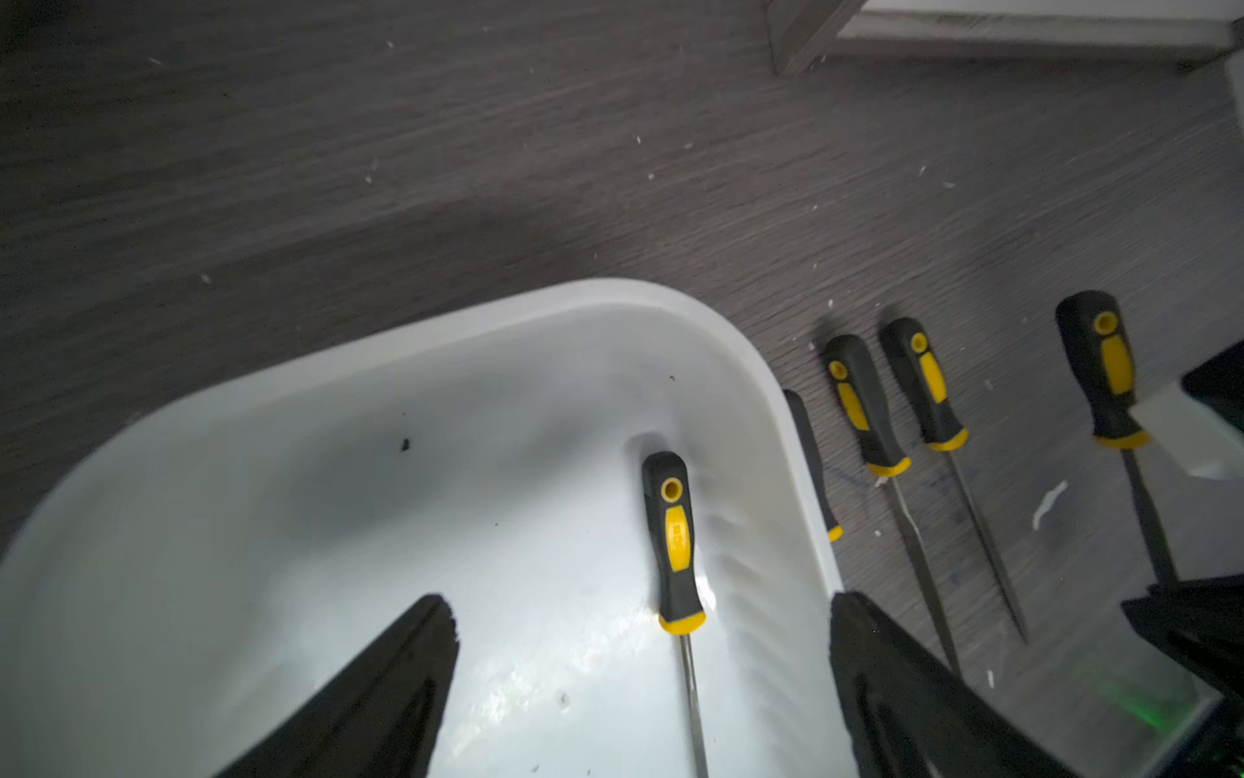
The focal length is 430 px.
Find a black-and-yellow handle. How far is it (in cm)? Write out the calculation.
Position in the image: (1090, 317)
Endpoints: (1082, 291), (1125, 449)
Apparent span = √((1125 − 1082)² + (449 − 291)²) = 164 px
True span ≈ 5.6 cm
Distance from the camera = focal length × true span ÷ apparent span = 430 × 5.6 ÷ 164 = 14.7 cm
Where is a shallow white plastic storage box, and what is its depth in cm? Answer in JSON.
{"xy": [127, 576], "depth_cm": 9.1}
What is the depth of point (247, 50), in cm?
13.7
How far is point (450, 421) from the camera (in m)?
0.142
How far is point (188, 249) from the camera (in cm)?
13.0
